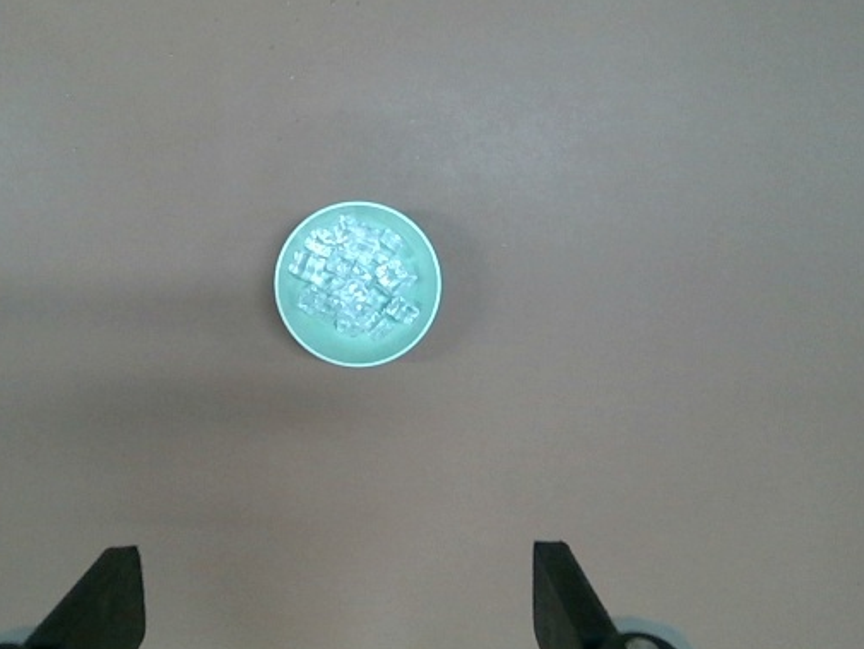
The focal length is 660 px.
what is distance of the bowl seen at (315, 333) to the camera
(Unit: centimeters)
56.9 cm.

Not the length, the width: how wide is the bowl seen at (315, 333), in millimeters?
137 mm.

